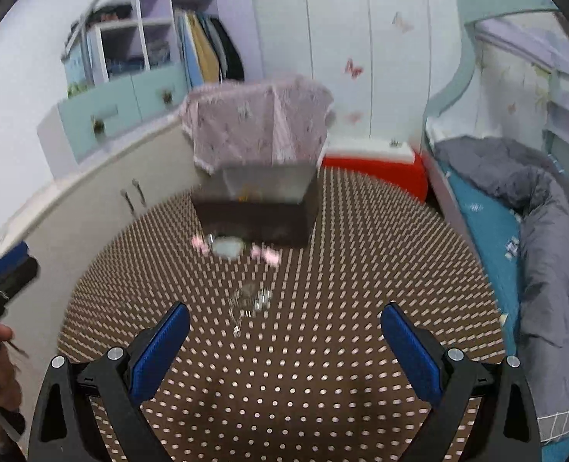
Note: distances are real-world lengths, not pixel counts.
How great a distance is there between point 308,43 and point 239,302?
5.417 feet

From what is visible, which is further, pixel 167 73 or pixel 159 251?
pixel 167 73

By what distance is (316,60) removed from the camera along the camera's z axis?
1.281 m

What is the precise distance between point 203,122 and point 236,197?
0.964 metres

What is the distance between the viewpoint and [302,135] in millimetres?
1157

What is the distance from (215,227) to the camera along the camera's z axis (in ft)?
0.971

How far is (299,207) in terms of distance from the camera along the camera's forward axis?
0.803 feet

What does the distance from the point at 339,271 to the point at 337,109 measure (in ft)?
5.055

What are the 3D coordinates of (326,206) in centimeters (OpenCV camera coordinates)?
(6.2, -3.6, 34.4)

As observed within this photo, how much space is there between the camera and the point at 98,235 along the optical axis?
0.644 m

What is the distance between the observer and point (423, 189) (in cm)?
128.8

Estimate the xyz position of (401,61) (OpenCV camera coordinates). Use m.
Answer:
(0.749, -1.096, 1.107)

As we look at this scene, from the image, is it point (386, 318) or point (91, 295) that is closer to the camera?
point (386, 318)

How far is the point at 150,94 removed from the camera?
840 millimetres

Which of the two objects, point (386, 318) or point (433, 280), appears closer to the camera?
point (386, 318)

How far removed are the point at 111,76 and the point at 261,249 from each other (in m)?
1.010

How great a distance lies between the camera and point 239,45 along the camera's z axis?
4.055 ft

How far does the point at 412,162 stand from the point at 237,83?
1.194 m

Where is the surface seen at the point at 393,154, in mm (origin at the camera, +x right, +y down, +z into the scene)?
(646, -462, 1269)

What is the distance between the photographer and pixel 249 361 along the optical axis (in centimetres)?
17.9

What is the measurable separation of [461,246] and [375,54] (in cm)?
150.0

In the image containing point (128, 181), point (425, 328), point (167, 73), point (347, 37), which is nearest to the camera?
point (425, 328)

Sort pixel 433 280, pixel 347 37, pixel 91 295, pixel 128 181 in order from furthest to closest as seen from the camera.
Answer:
pixel 347 37 > pixel 128 181 > pixel 91 295 > pixel 433 280
